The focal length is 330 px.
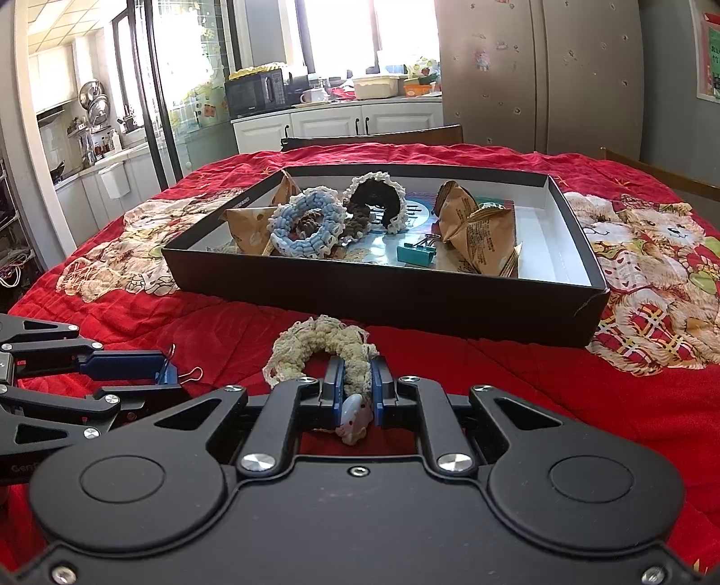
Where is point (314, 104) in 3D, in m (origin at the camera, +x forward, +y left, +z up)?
(1.711, 0.247, 1.022)

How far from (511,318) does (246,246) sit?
21.0cm

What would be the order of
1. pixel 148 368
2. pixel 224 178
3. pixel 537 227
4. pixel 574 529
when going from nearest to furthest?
pixel 574 529, pixel 148 368, pixel 537 227, pixel 224 178

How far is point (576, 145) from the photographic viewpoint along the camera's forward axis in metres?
1.070

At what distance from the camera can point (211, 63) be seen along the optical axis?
174.6 cm

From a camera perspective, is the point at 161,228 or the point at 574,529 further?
the point at 161,228

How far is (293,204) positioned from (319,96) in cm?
183.4

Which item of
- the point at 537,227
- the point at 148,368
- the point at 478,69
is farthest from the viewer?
the point at 478,69

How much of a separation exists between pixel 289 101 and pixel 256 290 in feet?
6.373

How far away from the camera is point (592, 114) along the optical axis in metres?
0.973

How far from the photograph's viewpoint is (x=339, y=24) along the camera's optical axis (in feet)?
5.762

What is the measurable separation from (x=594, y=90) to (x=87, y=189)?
13.417 feet

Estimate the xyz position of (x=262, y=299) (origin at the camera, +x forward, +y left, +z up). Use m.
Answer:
(0.228, 0.067, -0.011)

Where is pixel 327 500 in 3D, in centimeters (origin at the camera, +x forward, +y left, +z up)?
(4.7, 0.5, -3.6)

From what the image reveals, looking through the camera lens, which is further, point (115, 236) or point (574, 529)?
point (115, 236)

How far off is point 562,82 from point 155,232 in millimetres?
1413

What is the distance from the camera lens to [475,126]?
1202 millimetres

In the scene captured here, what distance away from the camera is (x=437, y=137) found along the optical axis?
71.8 centimetres

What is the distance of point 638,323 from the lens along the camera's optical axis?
163mm

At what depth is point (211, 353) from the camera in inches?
7.69

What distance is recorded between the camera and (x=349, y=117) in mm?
1682

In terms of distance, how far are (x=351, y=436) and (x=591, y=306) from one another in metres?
0.136

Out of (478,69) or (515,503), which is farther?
(478,69)
